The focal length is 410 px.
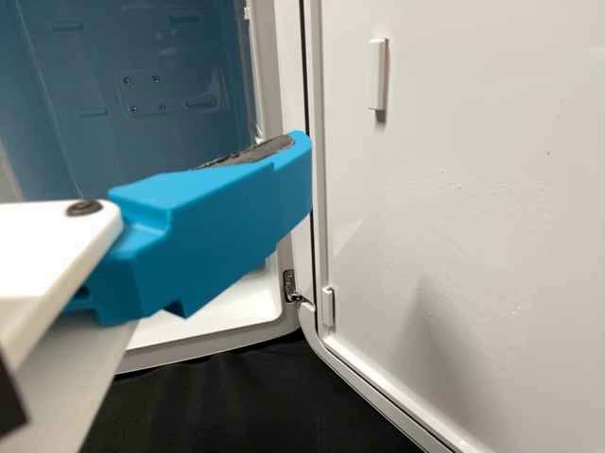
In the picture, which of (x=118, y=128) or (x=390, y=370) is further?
(x=118, y=128)

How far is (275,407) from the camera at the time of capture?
0.331 metres

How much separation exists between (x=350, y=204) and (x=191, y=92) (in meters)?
0.298

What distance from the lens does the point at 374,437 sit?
30.3cm

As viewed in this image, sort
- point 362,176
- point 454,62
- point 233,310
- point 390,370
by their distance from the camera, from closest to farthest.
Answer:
point 454,62
point 362,176
point 390,370
point 233,310

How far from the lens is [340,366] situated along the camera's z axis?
13.19 inches

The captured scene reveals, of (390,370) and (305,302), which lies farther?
(305,302)

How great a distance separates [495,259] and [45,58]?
0.466 m

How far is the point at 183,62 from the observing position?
46.3 cm

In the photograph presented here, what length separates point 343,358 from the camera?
12.85 inches

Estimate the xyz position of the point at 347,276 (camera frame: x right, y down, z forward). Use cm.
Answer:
(3.5, 3.5, 29.6)

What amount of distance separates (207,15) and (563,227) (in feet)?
1.371

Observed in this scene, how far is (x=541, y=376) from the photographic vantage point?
197mm

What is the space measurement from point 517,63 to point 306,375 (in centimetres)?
28.4

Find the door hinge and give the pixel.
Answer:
[294,288]

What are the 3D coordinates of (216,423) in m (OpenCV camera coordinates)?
(-0.064, 0.152, 0.322)

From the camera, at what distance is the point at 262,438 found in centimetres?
30.8

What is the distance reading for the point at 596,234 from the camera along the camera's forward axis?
158 millimetres
